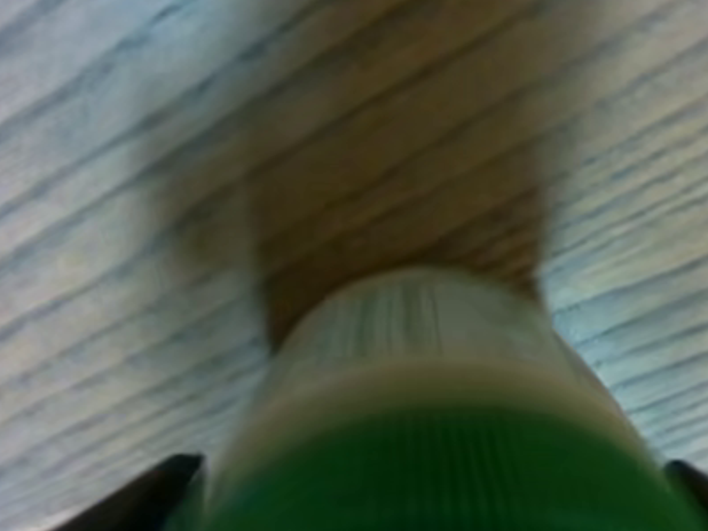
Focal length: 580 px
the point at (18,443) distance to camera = 14cm.
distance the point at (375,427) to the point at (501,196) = 6cm.
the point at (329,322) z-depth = 11cm.
